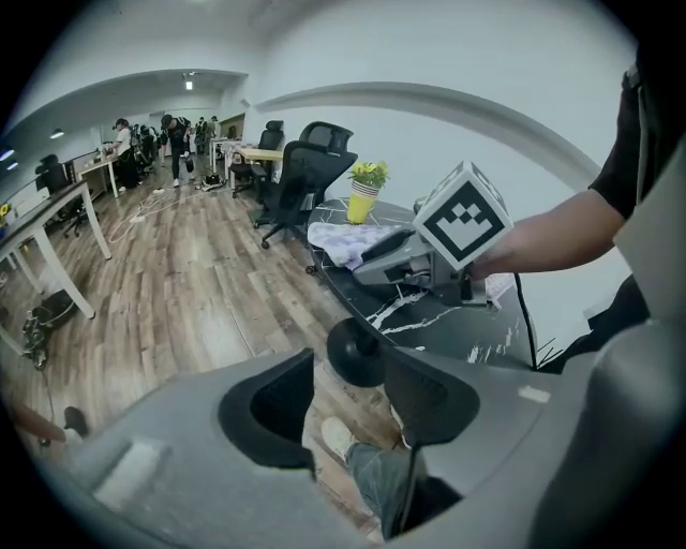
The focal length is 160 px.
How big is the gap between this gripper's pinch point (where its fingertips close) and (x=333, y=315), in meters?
0.961

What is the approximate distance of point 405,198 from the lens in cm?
111.1

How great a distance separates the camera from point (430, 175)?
3.065ft

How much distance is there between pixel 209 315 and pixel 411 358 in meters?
1.107

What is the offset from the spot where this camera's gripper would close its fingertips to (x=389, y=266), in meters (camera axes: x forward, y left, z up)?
(0.079, -0.044, 0.057)

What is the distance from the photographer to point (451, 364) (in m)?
0.060

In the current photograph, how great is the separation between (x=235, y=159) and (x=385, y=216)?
268.4cm

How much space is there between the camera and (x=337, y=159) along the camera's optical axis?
0.917 metres

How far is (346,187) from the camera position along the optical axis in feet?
4.756

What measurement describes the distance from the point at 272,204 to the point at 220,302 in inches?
31.46

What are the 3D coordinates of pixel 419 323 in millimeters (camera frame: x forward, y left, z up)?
(224, -110, -80)

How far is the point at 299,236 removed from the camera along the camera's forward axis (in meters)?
1.597

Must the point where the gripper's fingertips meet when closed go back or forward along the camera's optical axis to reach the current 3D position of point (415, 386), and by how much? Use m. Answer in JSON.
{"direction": "back", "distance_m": 0.046}

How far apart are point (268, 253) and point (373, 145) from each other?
1261mm

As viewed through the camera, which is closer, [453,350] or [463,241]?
[463,241]

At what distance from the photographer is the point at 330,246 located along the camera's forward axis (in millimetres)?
245

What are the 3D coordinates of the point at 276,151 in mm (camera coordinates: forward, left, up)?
(1449, 755, 1279)

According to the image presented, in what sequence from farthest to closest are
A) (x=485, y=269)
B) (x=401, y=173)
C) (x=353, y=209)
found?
(x=401, y=173), (x=353, y=209), (x=485, y=269)

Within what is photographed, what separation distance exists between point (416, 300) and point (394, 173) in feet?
3.855

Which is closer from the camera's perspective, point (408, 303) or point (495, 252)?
point (495, 252)

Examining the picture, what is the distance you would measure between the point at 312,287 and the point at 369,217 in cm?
79.0

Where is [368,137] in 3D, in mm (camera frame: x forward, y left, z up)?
(1126, -186, 1100)

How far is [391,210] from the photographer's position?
2.177 feet

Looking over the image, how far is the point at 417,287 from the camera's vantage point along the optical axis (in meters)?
0.289

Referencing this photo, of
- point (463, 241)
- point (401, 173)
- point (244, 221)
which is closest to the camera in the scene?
point (463, 241)

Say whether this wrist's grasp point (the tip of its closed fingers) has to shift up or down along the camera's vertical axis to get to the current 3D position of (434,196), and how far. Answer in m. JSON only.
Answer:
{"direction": "up", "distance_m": 0.114}

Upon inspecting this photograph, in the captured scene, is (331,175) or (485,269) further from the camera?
(331,175)
